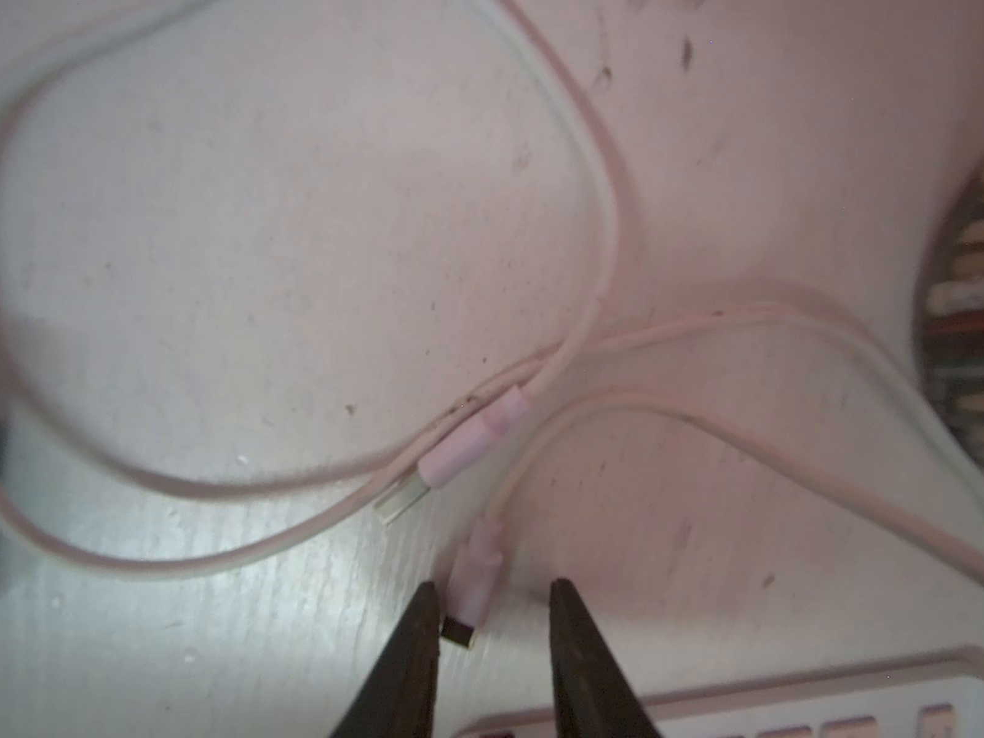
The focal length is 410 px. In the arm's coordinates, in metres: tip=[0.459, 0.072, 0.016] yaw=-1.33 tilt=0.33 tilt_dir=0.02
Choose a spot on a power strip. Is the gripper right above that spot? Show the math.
Power strip: at (935, 700)
Spot straight below the gripper: (501, 597)
Offset right in the picture ≈ 0.113 m
Offset up in the picture ≈ -0.031 m
Picture right, in the arm's axes = (cos(yaw), sin(yaw)) = (cos(-1.33), sin(-1.33)) = (0.238, -0.971)
Picture up, in the arm's axes = (-sin(yaw), cos(yaw)) = (0.971, 0.238)
Move = offset right × picture right + offset up × picture up = 0.113 × (0.238, -0.971) + (-0.031) × (0.971, 0.238) = (-0.003, -0.117) m
Target = tip + move = (0.459, 0.072) + (-0.003, -0.117) = (0.456, -0.045) m
Distance to move = √((-0.003)² + (-0.117)²) = 0.117 m
Lined up (within 0.02 m)? 0.117 ≥ 0.02, so no
